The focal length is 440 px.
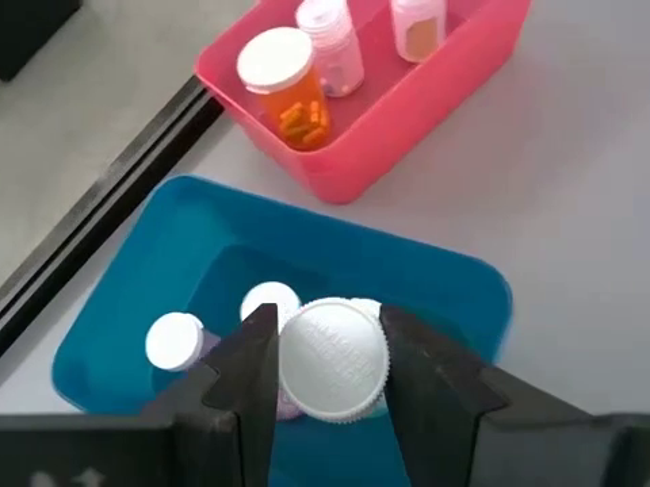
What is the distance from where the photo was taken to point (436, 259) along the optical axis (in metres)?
0.186

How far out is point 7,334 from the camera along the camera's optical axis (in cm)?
28.7

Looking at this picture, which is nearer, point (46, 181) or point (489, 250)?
point (489, 250)

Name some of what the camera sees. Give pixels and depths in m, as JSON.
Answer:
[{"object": "orange bottle", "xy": [286, 84], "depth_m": 0.246}, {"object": "white-capped medicine bottle", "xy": [333, 361], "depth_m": 0.095}]

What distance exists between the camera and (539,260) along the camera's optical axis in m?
0.236

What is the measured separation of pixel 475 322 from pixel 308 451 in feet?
0.347

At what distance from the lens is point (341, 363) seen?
0.309 ft

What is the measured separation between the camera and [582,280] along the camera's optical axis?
22.7 cm

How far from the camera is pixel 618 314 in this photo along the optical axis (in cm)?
21.7

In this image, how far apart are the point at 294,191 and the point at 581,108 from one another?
0.583 ft

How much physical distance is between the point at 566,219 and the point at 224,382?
229mm

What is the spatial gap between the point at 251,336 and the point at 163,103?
168.9cm

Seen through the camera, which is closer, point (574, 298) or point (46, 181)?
point (574, 298)

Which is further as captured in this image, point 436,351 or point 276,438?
point 276,438

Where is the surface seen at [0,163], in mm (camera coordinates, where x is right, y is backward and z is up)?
(-1300, -1646, 324)

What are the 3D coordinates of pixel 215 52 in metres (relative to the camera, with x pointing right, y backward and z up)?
(-0.069, -0.272, 0.121)

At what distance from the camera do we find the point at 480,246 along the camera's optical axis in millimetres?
246

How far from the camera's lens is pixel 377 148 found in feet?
0.808
